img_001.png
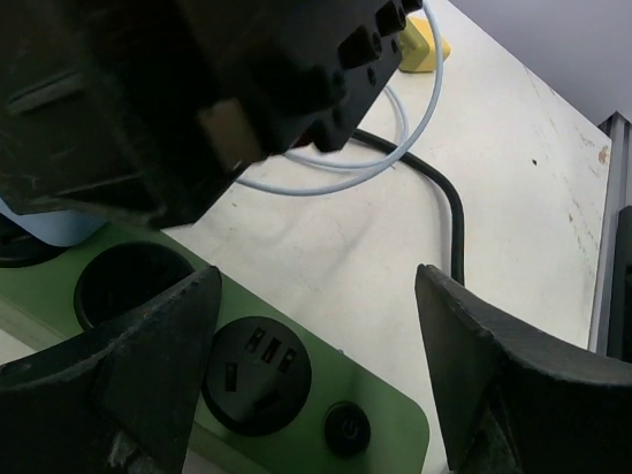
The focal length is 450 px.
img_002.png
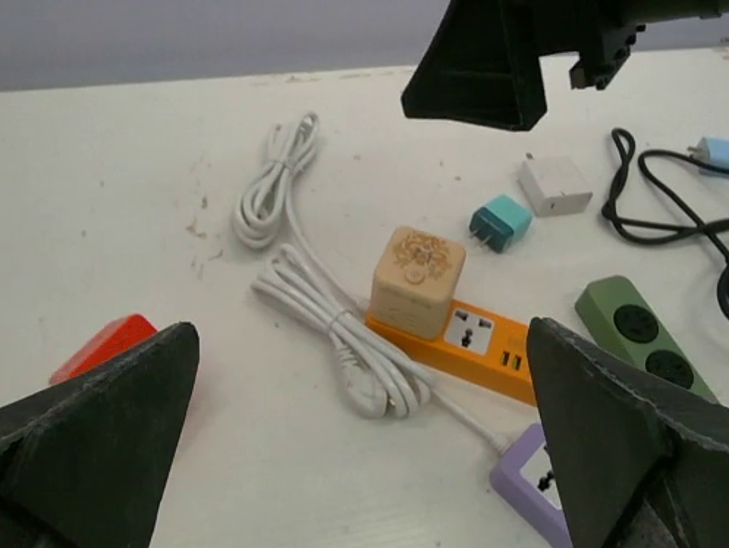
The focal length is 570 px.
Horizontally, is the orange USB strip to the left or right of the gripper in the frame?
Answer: Right
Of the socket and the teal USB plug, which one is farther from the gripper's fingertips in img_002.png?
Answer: The teal USB plug
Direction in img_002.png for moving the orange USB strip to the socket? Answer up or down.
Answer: Down
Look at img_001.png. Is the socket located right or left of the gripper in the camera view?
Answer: Left
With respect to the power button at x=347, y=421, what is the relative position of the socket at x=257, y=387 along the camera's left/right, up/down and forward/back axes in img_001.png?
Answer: Left by 3 cm; up by 1 cm; back by 1 cm
